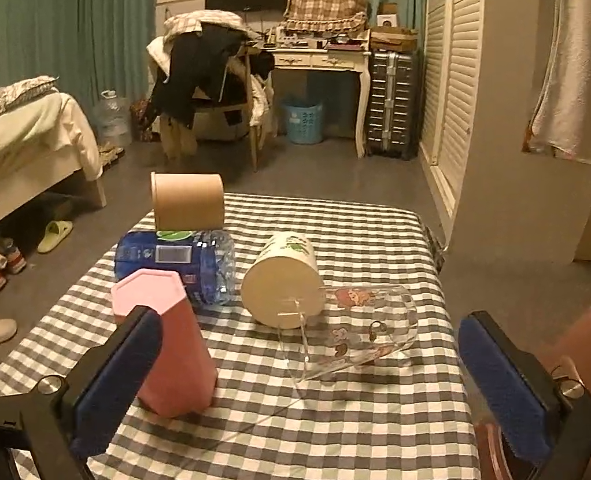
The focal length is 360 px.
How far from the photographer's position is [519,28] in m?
0.843

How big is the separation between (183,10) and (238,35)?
1.503 meters

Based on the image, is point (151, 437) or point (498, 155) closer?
point (151, 437)

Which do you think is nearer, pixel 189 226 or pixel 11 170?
pixel 189 226

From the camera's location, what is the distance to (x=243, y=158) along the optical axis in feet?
7.530

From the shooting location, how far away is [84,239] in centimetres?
139.5

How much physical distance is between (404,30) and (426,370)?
223.7 cm

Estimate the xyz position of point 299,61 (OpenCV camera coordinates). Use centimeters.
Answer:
(1.6, -115.9, 211.5)

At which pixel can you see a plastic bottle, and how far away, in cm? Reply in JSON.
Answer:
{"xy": [177, 262], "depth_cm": 30.6}

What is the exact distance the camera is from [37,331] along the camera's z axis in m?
0.280

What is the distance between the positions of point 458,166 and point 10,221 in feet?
7.362

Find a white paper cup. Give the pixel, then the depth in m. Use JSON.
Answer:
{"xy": [284, 288], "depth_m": 0.296}

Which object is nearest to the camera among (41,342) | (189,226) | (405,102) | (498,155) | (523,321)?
(41,342)

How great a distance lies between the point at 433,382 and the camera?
24.9 cm

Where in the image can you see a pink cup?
(165,340)

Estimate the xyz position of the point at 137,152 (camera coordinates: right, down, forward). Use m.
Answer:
(-1.199, -0.637, 2.453)

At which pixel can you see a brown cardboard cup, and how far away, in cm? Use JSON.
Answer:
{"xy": [188, 201], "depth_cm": 40.9}

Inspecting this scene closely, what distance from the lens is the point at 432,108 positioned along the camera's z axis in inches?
78.51

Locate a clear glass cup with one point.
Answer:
(353, 334)

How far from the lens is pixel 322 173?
2.073 m

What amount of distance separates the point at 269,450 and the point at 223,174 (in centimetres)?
195.2

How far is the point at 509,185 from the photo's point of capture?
1.125m
